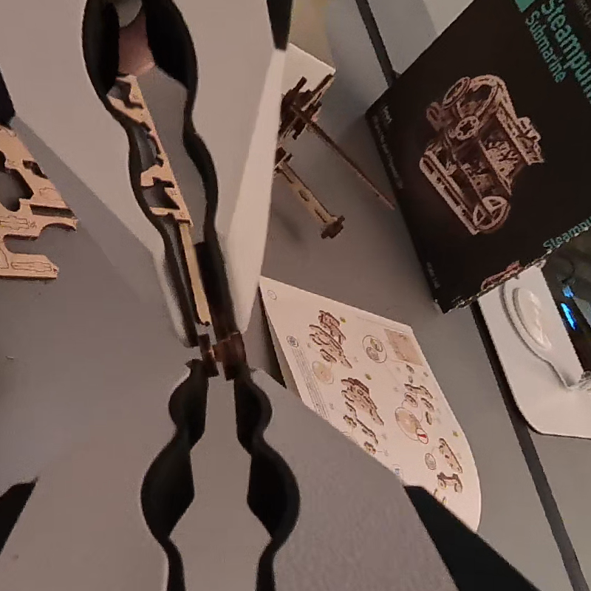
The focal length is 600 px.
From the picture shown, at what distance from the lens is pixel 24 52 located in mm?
137

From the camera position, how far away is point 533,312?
577 millimetres

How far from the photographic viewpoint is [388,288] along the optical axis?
44.4 cm

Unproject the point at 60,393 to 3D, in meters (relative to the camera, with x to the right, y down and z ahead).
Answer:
(-0.093, 0.039, 0.219)

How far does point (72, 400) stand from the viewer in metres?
0.222

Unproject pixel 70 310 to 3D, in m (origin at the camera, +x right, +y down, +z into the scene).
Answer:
(-0.096, 0.008, 0.244)

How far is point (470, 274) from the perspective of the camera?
463 millimetres

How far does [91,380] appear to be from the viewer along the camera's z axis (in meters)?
0.233

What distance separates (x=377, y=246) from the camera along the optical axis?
1.523 feet

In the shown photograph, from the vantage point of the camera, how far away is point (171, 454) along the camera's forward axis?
0.317ft

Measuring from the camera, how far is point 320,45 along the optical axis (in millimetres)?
485
